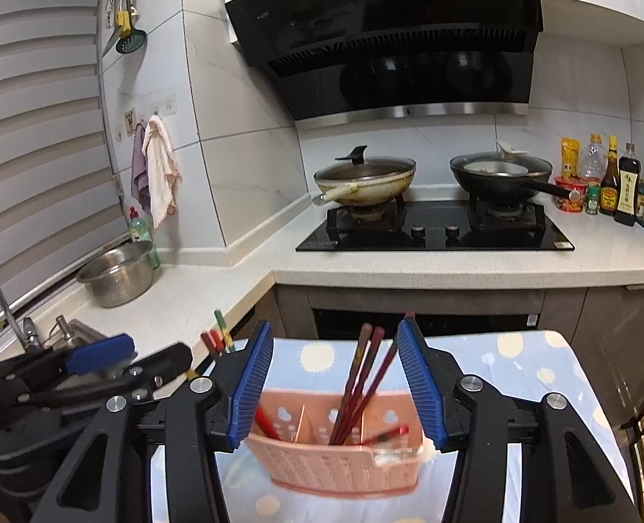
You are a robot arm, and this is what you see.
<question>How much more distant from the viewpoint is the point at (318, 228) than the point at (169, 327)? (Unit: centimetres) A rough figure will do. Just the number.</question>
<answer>39</answer>
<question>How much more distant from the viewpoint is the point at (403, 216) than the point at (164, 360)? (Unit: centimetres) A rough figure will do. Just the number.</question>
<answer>79</answer>
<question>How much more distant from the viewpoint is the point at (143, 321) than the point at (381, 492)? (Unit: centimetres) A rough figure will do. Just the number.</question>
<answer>35</answer>
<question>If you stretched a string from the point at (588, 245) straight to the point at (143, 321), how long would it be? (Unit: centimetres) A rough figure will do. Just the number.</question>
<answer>114</answer>
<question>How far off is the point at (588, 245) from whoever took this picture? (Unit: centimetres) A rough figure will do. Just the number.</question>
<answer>56</answer>
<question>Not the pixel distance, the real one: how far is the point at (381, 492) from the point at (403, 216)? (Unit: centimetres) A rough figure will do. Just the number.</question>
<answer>81</answer>
